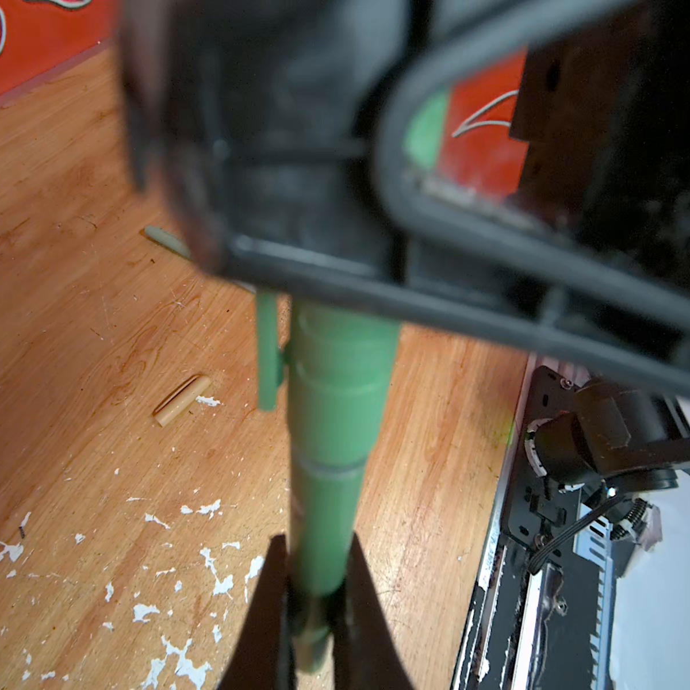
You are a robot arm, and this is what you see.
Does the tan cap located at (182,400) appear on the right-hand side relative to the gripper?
no
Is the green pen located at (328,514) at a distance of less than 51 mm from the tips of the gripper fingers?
yes
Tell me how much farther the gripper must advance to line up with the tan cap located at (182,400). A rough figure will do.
Roughly 231 mm.
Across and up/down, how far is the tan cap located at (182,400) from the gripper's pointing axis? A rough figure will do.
112 mm left, 125 mm down.
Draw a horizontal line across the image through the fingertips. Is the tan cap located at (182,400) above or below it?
Above.
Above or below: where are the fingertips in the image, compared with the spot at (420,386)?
Below.
